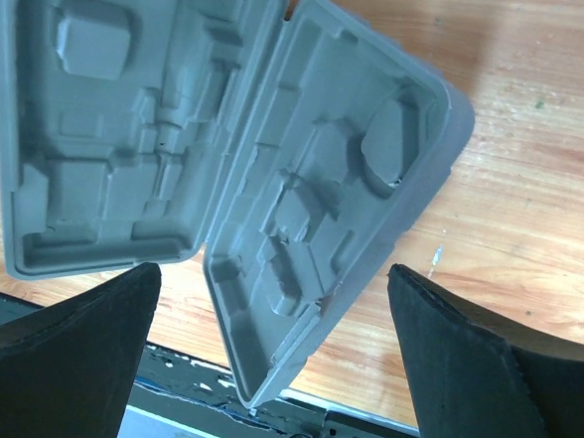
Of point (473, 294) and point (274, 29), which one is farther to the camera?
point (473, 294)

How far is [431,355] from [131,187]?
194 millimetres

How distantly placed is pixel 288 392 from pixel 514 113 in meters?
0.299

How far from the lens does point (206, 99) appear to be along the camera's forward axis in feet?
0.724

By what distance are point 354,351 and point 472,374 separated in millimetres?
242

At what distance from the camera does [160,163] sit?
0.235 meters

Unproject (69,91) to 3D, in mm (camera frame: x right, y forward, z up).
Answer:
(-105, 180, 60)

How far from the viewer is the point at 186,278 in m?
0.330

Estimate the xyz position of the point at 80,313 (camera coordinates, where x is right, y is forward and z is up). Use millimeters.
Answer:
(-53, 95, -24)

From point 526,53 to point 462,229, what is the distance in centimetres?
10.2

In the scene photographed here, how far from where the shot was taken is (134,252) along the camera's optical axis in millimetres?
262

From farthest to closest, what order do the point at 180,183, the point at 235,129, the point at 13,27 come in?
1. the point at 180,183
2. the point at 235,129
3. the point at 13,27

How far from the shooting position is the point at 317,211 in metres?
0.192

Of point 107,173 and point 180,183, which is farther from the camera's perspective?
point 180,183

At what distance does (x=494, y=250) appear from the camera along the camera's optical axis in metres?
0.239

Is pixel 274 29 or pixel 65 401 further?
pixel 274 29

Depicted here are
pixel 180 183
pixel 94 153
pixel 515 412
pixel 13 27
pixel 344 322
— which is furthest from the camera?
pixel 344 322

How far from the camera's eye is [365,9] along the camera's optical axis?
7.78 inches

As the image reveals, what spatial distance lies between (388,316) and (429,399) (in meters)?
0.183

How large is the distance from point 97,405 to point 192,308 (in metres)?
0.249

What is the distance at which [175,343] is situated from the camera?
37.8cm

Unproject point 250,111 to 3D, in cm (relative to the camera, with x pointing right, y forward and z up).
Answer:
(-2.4, 22.9, 6.3)

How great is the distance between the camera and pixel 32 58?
16.3cm
